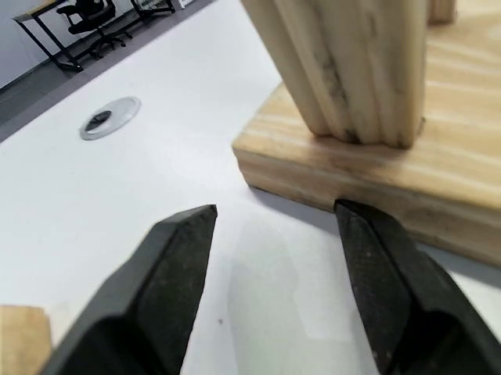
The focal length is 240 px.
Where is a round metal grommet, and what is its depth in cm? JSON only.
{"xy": [109, 119], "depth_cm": 24.5}
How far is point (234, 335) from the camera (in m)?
0.094
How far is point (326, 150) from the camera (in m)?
0.097
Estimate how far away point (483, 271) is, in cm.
8.4
